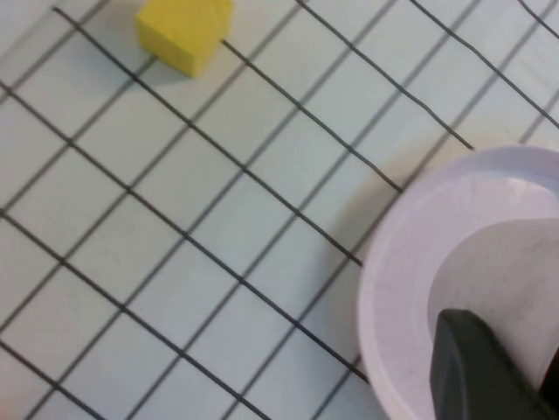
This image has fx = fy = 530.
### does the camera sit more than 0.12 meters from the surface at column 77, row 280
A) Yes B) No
A

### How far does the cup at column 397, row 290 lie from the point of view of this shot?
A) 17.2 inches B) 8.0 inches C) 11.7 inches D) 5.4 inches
C

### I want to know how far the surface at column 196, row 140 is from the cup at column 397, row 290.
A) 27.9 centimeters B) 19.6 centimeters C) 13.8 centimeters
C

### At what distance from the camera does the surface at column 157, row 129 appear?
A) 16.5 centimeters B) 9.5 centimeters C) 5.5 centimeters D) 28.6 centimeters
D

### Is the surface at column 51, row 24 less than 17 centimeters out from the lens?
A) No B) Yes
A

